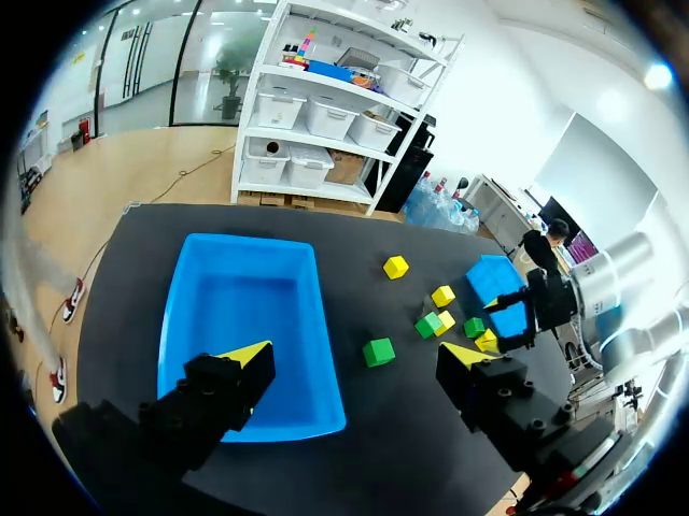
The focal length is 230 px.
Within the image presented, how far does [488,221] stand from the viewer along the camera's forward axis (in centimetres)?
277.3

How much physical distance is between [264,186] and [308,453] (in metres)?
1.514

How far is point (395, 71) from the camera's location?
103.1 cm

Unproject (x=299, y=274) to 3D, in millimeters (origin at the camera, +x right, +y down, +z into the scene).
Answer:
(-79, 17, 318)

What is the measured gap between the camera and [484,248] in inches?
28.94

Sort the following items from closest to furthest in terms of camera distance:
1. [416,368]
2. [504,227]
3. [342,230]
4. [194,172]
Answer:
[416,368]
[342,230]
[194,172]
[504,227]

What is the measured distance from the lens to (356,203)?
1.992 meters

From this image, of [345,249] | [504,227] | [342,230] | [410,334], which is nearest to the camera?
[410,334]

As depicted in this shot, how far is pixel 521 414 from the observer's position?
0.042m

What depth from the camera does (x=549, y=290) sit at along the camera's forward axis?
0.864 ft

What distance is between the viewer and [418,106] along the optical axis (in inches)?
50.19

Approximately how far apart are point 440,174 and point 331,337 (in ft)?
8.394

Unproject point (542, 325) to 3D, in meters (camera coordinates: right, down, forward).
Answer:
(0.304, 0.102, 0.265)

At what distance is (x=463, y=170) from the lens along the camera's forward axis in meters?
2.368

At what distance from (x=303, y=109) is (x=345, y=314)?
151.7cm

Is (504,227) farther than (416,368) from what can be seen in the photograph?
Yes

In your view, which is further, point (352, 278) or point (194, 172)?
point (194, 172)

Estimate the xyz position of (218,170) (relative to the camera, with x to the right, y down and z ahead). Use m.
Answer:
(-1.146, -0.776, 1.533)

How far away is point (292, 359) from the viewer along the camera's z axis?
255mm

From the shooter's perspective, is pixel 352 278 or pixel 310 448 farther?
pixel 352 278

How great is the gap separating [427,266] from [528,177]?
3608mm

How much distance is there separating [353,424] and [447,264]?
17.11 inches

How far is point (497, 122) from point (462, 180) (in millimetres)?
1041
